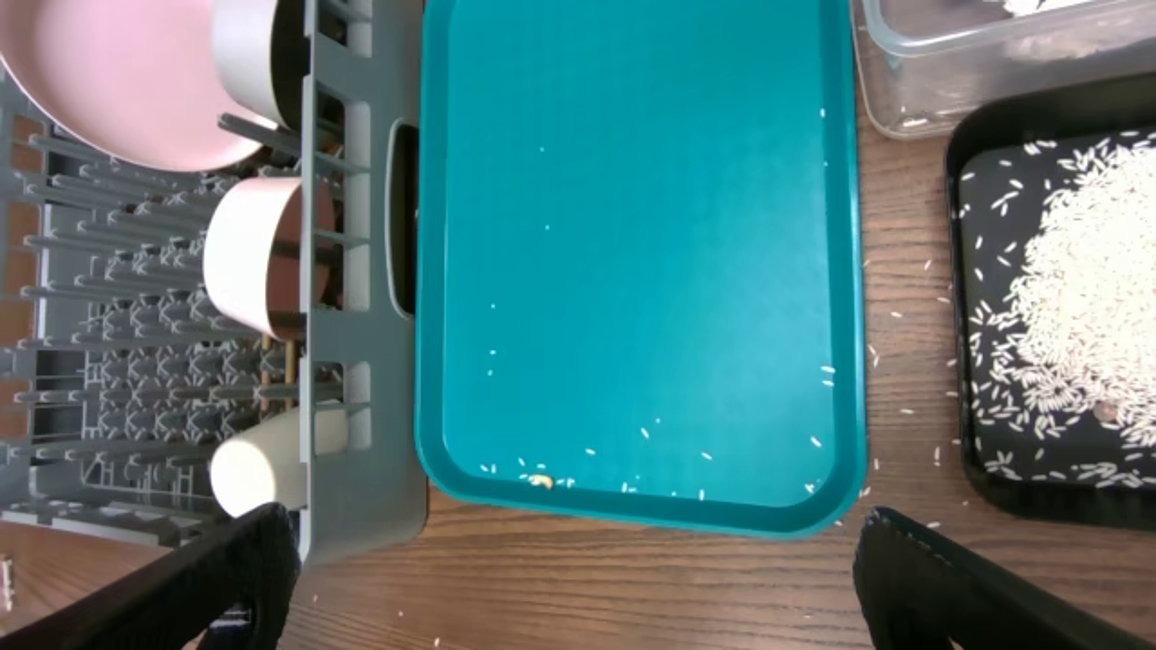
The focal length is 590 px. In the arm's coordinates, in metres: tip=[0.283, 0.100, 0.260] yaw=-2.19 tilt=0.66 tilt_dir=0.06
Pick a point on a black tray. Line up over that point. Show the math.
Black tray: pixel (1061, 116)
Spot straight below the gripper: (778, 414)
Gap right in the image ≈ 0.130 m
Gap up in the image ≈ 0.143 m
Image right, in the arm's axes = (cos(yaw), sin(yaw)) = (cos(-2.19), sin(-2.19)) = (-0.580, -0.814)
Image up, in the arm's axes = (-sin(yaw), cos(yaw)) = (0.814, -0.580)
Move = gap right × image right + gap up × image up = 0.130 × (-0.580, -0.814) + 0.143 × (0.814, -0.580) = (0.041, -0.189) m
Target = tip + move = (0.283, 0.100) + (0.041, -0.189) = (0.324, -0.089) m
Length of the move = √(0.041² + (-0.189)²) = 0.193 m
Already lined up (within 0.02 m)? 0.193 ≥ 0.02, so no
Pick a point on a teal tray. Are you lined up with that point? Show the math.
Teal tray: pixel (640, 271)
Spot straight below the gripper: (778, 414)
Gap right in the image ≈ -0.083 m
Gap up in the image ≈ 0.087 m
Image right, in the arm's axes = (cos(yaw), sin(yaw)) = (cos(-2.19), sin(-2.19)) = (-0.580, -0.814)
Image up, in the arm's axes = (-sin(yaw), cos(yaw)) = (0.814, -0.580)
Move = gap right × image right + gap up × image up = -0.083 × (-0.580, -0.814) + 0.087 × (0.814, -0.580) = (0.119, 0.017) m
Target = tip + move = (0.283, 0.100) + (0.119, 0.017) = (0.402, 0.117) m
Length of the move = √(0.119² + 0.017²) = 0.120 m
Lined up (within 0.02 m)? 0.120 ≥ 0.02, so no
